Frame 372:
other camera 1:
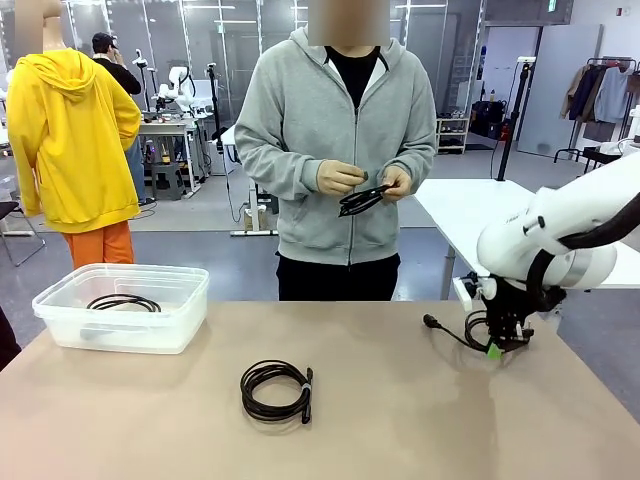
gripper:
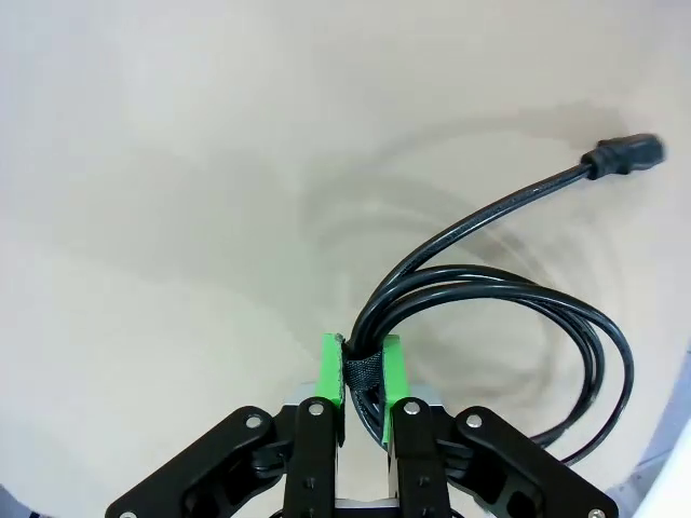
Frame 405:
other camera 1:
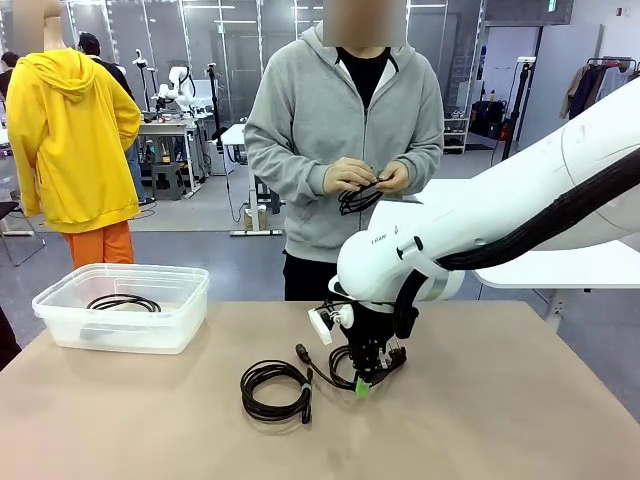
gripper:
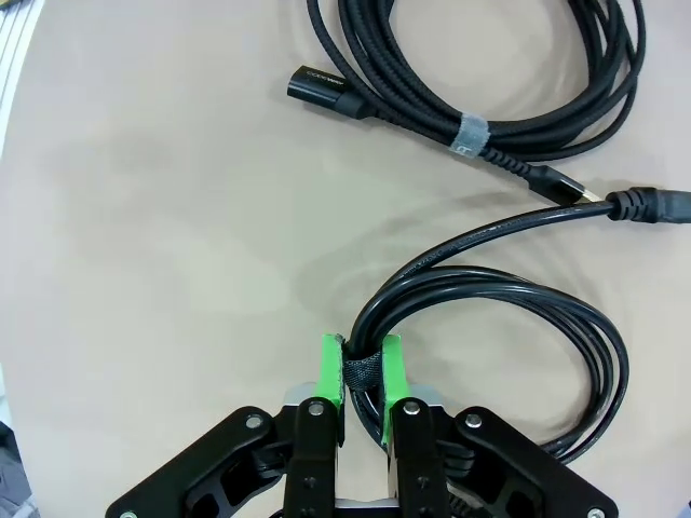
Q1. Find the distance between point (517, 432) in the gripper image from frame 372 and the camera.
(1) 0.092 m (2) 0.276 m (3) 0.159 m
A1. (1) 0.092 m

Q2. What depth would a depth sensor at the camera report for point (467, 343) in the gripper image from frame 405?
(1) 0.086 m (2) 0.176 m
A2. (2) 0.176 m

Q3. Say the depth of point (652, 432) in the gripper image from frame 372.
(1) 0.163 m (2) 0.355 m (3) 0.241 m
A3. (3) 0.241 m

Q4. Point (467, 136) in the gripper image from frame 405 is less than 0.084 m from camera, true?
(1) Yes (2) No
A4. (2) No

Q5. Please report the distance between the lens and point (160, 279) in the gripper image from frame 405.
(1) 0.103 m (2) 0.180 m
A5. (2) 0.180 m

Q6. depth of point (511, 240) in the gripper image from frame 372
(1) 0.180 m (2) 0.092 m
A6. (1) 0.180 m

